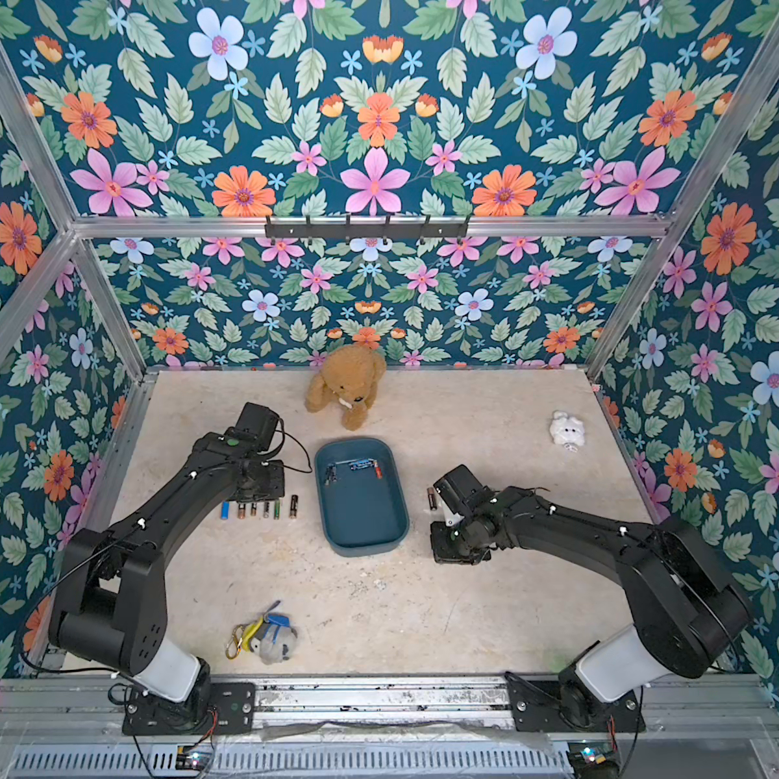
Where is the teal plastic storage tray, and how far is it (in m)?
(365, 515), 0.947 m
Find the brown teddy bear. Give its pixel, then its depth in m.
(347, 378), 0.979 m
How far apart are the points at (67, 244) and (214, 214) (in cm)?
30.1
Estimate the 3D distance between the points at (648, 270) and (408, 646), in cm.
91.5
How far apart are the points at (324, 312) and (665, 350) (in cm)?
74.7
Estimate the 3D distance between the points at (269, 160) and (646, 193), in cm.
72.5
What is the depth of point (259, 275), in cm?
105.8
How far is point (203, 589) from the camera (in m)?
0.883
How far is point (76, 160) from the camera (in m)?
0.865
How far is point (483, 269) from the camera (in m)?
1.064
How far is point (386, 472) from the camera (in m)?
1.014
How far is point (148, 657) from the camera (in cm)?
47.8
